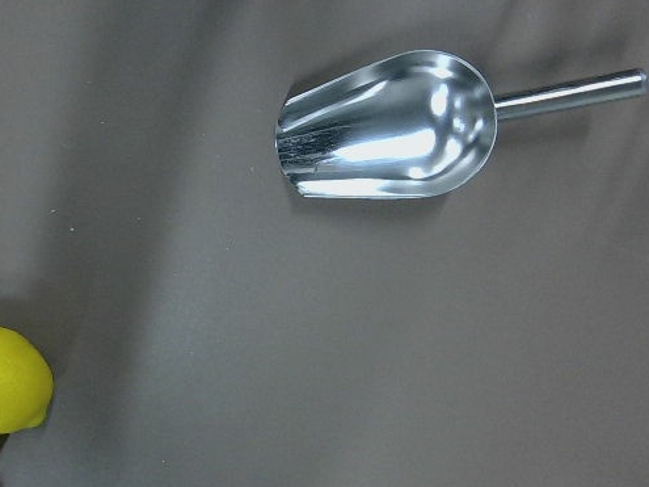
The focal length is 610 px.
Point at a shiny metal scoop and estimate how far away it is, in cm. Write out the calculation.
Pixel: (401, 126)
Edge pixels: (438, 51), (480, 169)
Apparent size = sqrt((480 - 438)**2 + (169 - 51)**2) = 125 px
Physical size ~ 8.3 cm
Distance = focal length * physical size / apparent size = 610 * 8.3 / 125 = 40.5 cm
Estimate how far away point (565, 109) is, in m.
0.40
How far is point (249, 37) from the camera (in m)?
0.44
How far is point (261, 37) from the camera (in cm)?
43.8
